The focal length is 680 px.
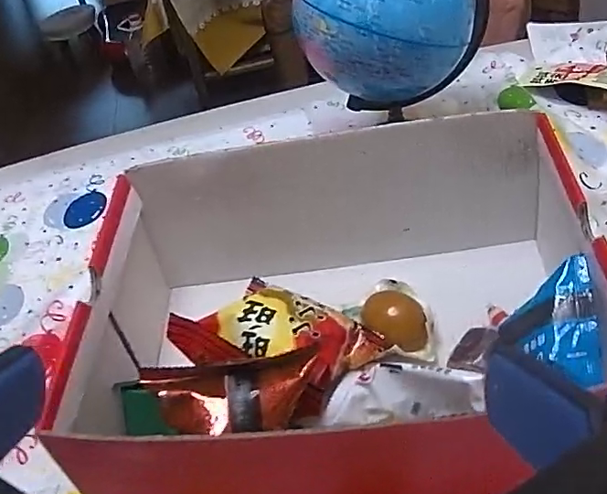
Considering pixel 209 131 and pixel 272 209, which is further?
pixel 209 131

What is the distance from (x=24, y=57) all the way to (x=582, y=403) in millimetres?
3247

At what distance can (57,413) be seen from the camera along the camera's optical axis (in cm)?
29.5

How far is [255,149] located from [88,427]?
0.20 metres

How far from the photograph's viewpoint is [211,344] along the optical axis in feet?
1.22

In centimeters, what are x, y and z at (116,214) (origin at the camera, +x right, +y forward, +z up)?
(-11.4, 40.7, 1.9)

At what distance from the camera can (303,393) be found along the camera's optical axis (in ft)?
1.09

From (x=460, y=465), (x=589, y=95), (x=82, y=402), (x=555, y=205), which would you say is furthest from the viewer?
(x=589, y=95)

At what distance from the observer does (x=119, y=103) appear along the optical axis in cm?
235.4

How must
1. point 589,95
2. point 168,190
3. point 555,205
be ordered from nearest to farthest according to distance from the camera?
point 555,205 < point 168,190 < point 589,95

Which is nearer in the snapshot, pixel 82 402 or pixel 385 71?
pixel 82 402

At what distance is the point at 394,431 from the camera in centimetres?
26.1

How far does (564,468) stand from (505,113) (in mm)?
360

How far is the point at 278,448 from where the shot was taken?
10.67 inches

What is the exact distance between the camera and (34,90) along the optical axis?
8.549ft

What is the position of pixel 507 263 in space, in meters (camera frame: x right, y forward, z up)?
(0.140, 0.453, -0.013)

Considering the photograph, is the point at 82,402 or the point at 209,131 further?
the point at 209,131

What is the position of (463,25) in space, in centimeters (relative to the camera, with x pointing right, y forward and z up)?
(11.2, 44.7, 15.2)

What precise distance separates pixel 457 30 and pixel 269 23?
1.65 m

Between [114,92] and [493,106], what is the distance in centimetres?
210.0

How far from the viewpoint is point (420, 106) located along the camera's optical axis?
2.000 ft

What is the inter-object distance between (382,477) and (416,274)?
0.639 feet

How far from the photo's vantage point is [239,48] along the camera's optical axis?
2.07 m
